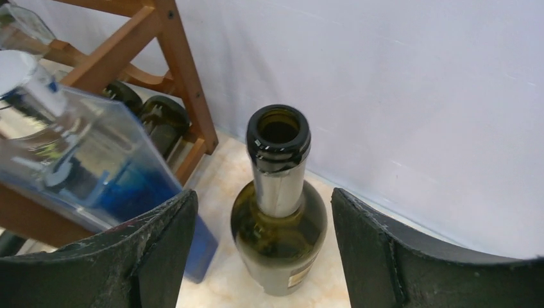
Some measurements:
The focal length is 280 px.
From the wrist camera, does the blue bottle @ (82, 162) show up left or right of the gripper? Left.
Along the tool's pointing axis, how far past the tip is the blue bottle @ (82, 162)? 0.7 cm.
